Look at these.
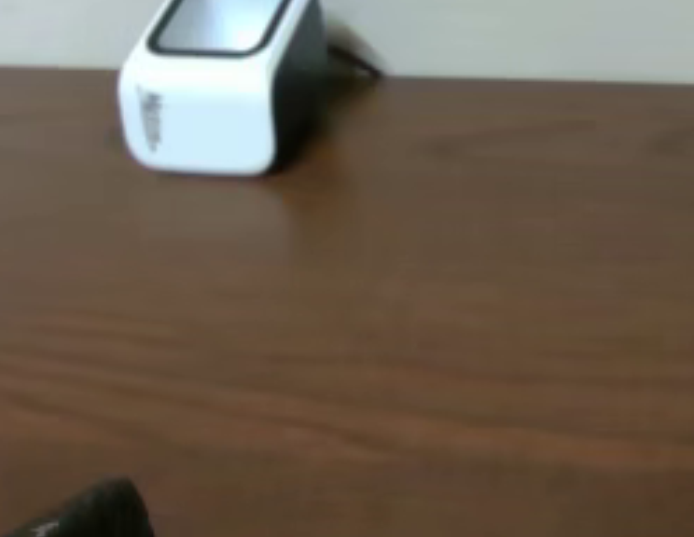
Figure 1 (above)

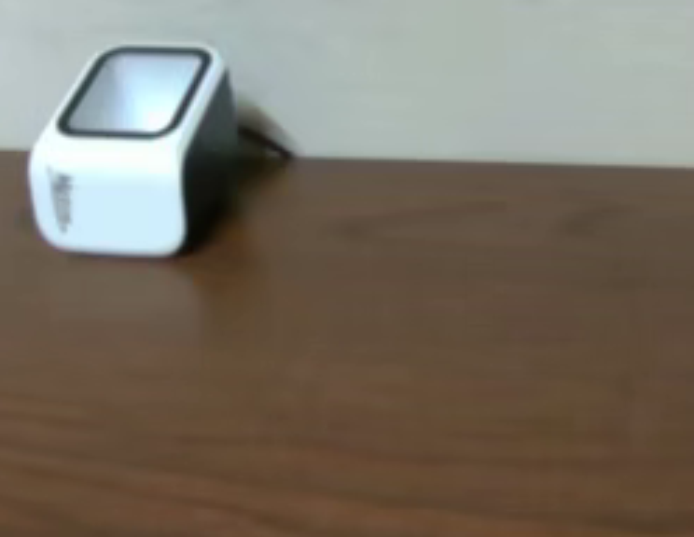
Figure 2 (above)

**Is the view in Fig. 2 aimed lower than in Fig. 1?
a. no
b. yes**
a

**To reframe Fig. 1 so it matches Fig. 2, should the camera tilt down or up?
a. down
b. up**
b

